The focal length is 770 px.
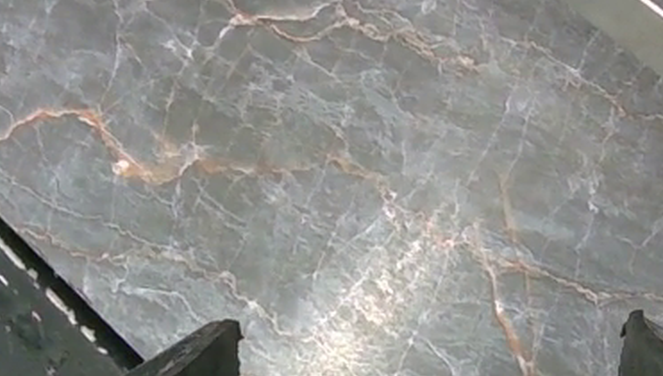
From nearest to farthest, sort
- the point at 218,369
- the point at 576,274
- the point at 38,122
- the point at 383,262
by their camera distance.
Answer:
the point at 218,369 < the point at 576,274 < the point at 383,262 < the point at 38,122

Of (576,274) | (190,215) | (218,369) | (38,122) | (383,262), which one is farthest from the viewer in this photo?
(38,122)

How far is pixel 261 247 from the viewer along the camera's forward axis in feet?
0.844

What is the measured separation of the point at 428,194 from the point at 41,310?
14.1 cm

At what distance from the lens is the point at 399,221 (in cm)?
24.3

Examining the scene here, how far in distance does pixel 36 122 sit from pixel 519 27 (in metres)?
0.179

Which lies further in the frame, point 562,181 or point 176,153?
point 176,153

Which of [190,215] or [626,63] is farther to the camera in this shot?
[190,215]

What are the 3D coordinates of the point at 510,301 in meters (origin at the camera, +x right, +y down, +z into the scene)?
(0.054, 0.034, 0.224)

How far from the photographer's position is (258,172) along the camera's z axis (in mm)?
265

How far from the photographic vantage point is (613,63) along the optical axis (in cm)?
23.1

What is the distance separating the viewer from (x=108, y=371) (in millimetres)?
265

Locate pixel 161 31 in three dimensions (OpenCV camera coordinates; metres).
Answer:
(-0.059, -0.056, 0.294)

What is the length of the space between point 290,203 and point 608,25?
4.71 inches

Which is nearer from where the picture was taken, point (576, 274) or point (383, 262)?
point (576, 274)

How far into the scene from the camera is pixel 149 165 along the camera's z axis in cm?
28.1

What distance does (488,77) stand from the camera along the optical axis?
0.245 meters

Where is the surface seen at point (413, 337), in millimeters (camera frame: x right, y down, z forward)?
(25, 45, 231)

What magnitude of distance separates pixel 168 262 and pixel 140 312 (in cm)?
1.9

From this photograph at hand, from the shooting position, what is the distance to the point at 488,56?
24.7 cm

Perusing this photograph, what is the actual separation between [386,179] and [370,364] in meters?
0.058

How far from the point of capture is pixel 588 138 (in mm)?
228

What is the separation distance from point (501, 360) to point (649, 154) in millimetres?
75
